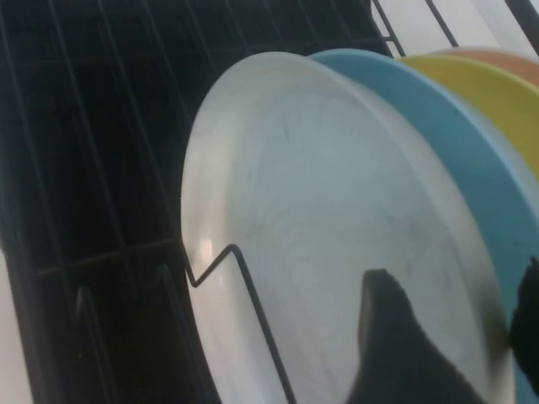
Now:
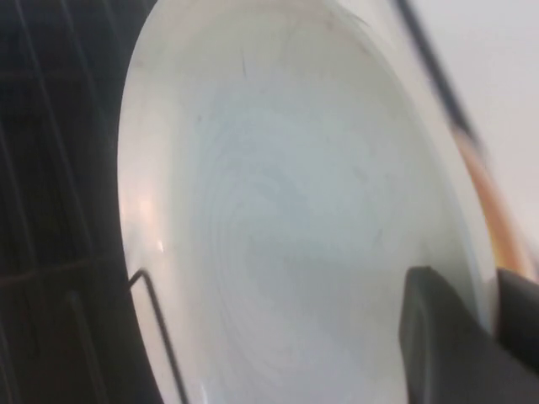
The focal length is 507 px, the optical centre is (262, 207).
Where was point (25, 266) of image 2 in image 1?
[110, 246]
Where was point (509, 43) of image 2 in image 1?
out of view
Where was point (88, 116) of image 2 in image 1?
[165, 94]
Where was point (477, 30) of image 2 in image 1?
out of view
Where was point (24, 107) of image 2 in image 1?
[104, 86]
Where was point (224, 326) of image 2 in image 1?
[320, 306]
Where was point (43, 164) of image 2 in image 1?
[124, 143]
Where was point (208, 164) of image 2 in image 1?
[301, 130]
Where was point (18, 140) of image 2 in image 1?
[99, 120]
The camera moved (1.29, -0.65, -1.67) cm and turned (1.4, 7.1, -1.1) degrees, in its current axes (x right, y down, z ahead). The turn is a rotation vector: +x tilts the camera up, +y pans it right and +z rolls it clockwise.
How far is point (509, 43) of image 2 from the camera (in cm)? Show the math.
Same point in image 1: out of view, so can't triangulate
Depth by eye ~ 35.8 cm
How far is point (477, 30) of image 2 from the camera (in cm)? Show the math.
Same point in image 1: out of view, so can't triangulate
Depth by eye ~ 37.4 cm
